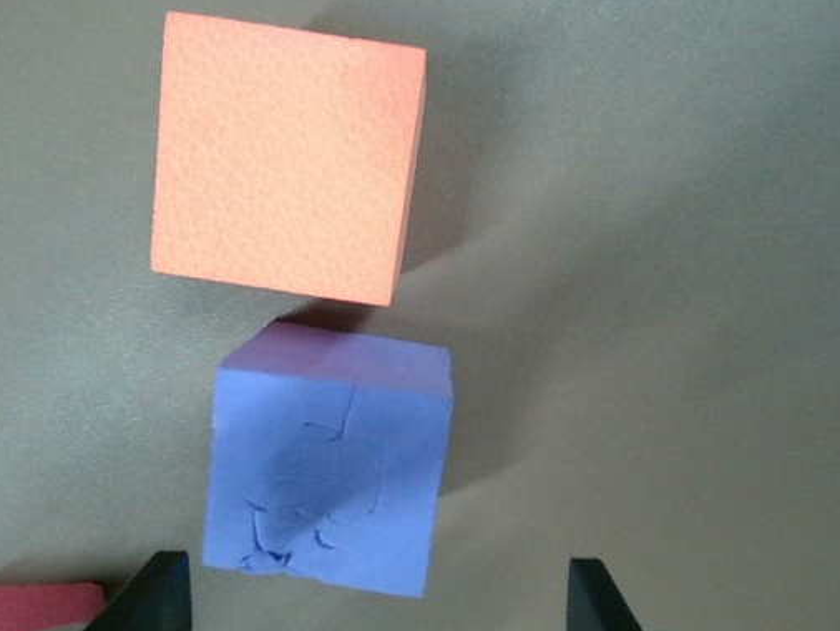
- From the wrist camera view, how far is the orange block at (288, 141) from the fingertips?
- 11 cm
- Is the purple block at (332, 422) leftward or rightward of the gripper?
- left
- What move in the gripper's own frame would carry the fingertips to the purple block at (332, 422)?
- 1 cm left, 4 cm up, 1 cm forward
